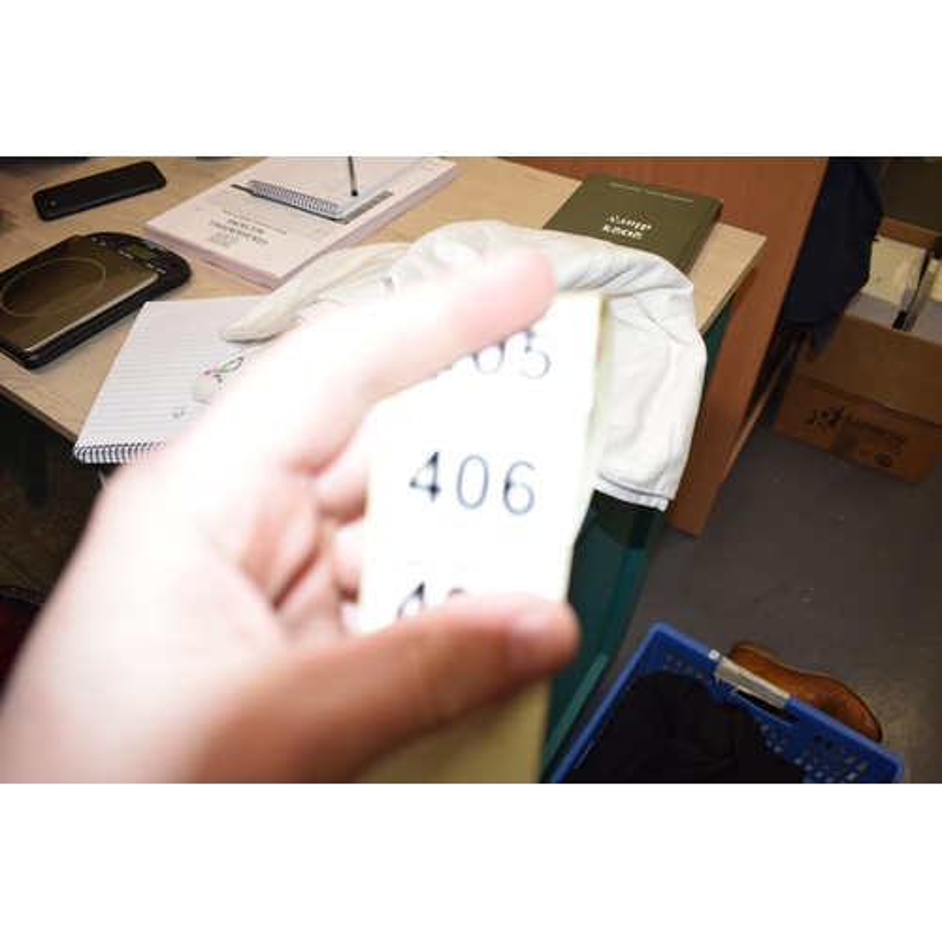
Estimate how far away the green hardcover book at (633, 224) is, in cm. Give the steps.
Edges: (571, 194), (707, 238)
Actual size across the view ≈ 20.5 cm
Size in pixels = sqrt((707 - 571)^2 + (238 - 194)^2) = 143 px
Focal length ≈ 670 px
Depth = focal length * actual size / size in pixels = 670 * 20.5 / 143 = 96.0 cm
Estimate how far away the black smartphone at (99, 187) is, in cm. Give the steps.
Edges: (35, 208), (161, 172)
Actual size across the view ≈ 22.7 cm
Size in pixels = sqrt((161 - 35)^2 + (208 - 172)^2) = 131 px
Depth = focal length * actual size / size in pixels = 670 * 22.7 / 131 = 116.1 cm
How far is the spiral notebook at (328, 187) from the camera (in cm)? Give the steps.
Edges: (247, 187), (430, 160)
Actual size across the view ≈ 30.9 cm
Size in pixels = sqrt((430 - 247)^2 + (187 - 160)^2) = 185 px
Depth = focal length * actual size / size in pixels = 670 * 30.9 / 185 = 111.9 cm
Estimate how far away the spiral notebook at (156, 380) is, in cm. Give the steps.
Edges: (73, 456), (263, 296)
Actual size across the view ≈ 30.1 cm
Size in pixels = sqrt((263 - 73)^2 + (456 - 296)^2) = 248 px
Depth = focal length * actual size / size in pixels = 670 * 30.1 / 248 = 81.3 cm
